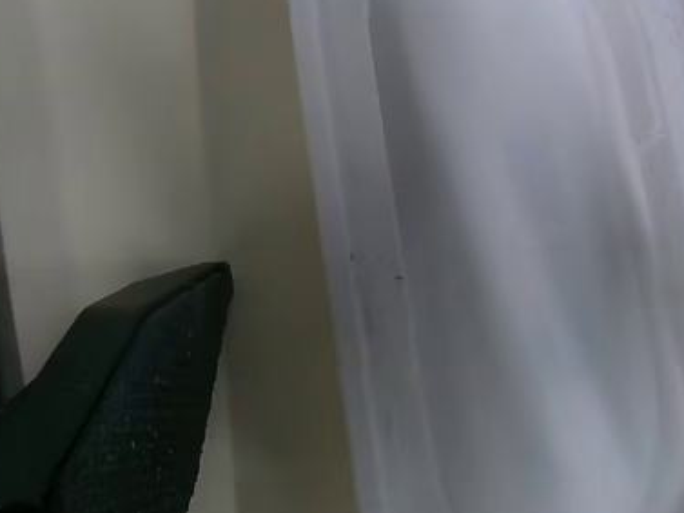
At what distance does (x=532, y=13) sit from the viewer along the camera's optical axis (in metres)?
0.131

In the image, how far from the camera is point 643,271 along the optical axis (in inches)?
5.00

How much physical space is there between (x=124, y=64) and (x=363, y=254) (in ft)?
0.146

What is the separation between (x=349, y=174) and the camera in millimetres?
109

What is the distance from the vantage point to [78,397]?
67 millimetres

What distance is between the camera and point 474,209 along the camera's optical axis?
0.117m

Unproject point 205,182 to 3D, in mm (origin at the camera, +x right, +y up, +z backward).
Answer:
(-19, 11, -105)

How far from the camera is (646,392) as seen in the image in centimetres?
12.3

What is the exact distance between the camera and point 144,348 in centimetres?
7.5

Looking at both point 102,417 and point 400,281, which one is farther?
point 400,281

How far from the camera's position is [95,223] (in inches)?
3.92

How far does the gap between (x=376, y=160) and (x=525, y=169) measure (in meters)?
0.030

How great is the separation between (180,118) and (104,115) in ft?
0.034

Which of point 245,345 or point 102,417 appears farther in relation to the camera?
point 245,345

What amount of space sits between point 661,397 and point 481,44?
71mm

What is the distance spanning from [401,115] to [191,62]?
1.30 inches

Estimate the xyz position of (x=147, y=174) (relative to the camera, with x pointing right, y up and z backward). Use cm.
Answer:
(-2.7, 1.2, -10.4)

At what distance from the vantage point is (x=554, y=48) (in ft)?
0.430

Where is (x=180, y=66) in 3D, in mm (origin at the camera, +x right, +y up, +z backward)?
(-24, 28, -108)

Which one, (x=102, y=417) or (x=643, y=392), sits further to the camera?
(x=643, y=392)

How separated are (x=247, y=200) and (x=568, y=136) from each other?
2.41 inches
